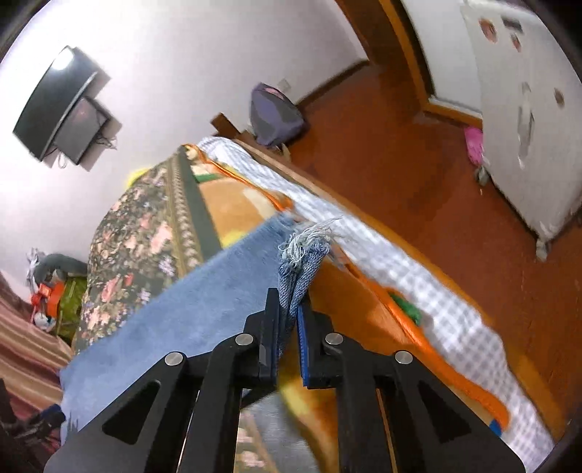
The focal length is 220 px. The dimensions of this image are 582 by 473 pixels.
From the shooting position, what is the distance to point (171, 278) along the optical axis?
0.270 meters

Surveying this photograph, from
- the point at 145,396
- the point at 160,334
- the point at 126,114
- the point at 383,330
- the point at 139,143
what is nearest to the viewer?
the point at 145,396

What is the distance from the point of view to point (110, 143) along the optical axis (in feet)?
3.508

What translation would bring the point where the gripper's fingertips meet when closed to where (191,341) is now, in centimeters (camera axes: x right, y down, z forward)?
(-9.1, 5.8, 5.7)

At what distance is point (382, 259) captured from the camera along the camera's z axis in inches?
10.15

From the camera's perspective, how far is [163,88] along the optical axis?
1.060m

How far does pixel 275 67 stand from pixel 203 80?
0.547 metres

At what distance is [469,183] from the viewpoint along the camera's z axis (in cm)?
61.1

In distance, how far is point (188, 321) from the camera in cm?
20.1

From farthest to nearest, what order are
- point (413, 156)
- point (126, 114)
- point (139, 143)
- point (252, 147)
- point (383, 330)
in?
point (139, 143) → point (126, 114) → point (413, 156) → point (252, 147) → point (383, 330)

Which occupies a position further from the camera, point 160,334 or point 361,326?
point 160,334

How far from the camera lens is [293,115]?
129.1 cm

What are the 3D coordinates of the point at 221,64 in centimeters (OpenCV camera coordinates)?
(-43.4, -121.5, 113.9)

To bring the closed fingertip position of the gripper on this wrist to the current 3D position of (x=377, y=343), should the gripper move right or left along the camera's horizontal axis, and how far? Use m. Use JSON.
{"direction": "right", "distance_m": 0.068}

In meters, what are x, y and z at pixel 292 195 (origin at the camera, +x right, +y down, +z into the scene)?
(0.014, -0.088, 0.419)

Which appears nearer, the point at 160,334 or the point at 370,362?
the point at 370,362

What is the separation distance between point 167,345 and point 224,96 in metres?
1.604

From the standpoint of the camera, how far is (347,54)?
4.721ft

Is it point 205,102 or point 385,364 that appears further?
point 205,102

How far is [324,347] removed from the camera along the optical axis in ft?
0.240

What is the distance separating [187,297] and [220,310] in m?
0.052

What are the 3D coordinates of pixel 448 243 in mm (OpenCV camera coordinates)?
(531, 4, 590)

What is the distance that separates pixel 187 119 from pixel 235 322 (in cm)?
155.4

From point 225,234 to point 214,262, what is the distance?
4.8cm

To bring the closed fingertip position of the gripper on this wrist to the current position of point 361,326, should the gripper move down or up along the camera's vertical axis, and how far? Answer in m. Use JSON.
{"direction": "down", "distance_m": 0.027}

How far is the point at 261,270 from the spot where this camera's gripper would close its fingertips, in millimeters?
78

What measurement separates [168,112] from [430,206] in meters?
1.582
